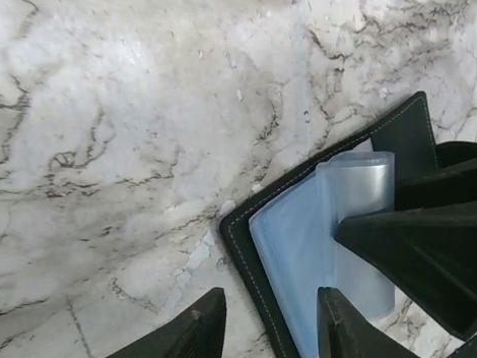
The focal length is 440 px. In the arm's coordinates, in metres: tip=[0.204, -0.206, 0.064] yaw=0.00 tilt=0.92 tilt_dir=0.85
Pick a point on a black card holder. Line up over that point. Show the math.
Black card holder: at (400, 131)
Where the gripper would land: (189, 261)
Error right in the picture ~ 0.132 m
Error up in the picture ~ 0.055 m
Picture right, in the arm's axes = (cos(yaw), sin(yaw)) = (cos(0.00), sin(0.00)) = (1.000, 0.000)
Picture up, in the arm's axes = (-sin(yaw), cos(yaw)) = (0.000, 1.000)
Move = error right * picture right + error up * picture up = 0.132 * (1.000, 0.000) + 0.055 * (0.000, 1.000) = (0.132, 0.055) m
Goal = tip + move = (0.204, -0.206) + (0.132, 0.055) = (0.336, -0.151) m
Length of the move = sqrt(0.132**2 + 0.055**2) = 0.143 m
Lined up already (within 0.02 m)? 0.143 >= 0.02, so no
